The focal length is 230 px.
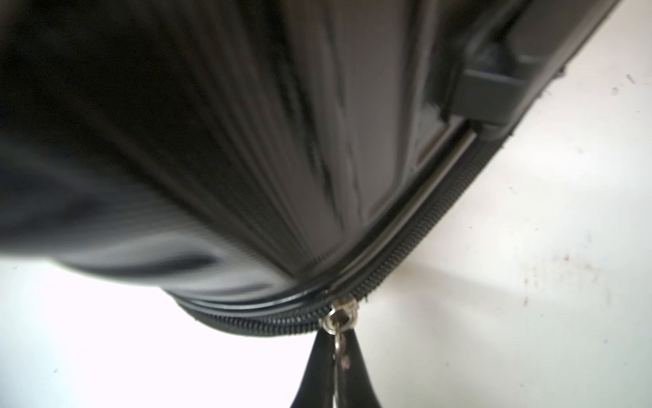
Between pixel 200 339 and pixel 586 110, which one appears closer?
pixel 200 339

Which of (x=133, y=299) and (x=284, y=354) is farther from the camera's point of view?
(x=133, y=299)

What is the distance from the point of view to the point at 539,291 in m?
0.160

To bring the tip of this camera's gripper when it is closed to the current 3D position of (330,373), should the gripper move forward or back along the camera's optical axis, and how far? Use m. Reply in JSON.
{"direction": "back", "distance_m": 0.024}

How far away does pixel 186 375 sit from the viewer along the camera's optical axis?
0.541 feet

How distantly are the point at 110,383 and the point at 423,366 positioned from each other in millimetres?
226

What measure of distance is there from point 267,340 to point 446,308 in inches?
5.18

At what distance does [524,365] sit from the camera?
0.473ft

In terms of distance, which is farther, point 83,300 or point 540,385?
point 83,300

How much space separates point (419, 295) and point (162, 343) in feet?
0.656

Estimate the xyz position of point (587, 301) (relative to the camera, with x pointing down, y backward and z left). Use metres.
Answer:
(0.063, -0.155, -0.176)

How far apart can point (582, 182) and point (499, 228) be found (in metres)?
0.085

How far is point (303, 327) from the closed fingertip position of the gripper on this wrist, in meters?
0.024

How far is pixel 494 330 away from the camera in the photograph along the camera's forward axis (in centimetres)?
15.4

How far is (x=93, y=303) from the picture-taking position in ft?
0.653

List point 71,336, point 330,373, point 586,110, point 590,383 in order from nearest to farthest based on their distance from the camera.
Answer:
point 330,373
point 590,383
point 71,336
point 586,110

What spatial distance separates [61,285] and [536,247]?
40.9 centimetres

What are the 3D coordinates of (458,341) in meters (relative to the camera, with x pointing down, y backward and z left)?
(0.088, -0.154, -0.088)

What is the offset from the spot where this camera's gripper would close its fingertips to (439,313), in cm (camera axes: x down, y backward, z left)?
(2.3, -6.7, -7.9)

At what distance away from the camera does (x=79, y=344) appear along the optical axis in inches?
7.29

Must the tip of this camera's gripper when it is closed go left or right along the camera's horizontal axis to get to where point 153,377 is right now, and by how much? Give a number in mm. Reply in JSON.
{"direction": "left", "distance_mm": 129}

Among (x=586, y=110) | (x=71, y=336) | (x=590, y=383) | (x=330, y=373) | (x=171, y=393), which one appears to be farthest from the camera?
(x=586, y=110)

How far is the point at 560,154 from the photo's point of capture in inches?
8.07

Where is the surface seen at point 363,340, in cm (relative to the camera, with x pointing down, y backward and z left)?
(9.1, -16.1, -2.5)

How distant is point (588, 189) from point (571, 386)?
141 mm

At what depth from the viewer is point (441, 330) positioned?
15.8 cm

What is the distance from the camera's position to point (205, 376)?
0.163 meters
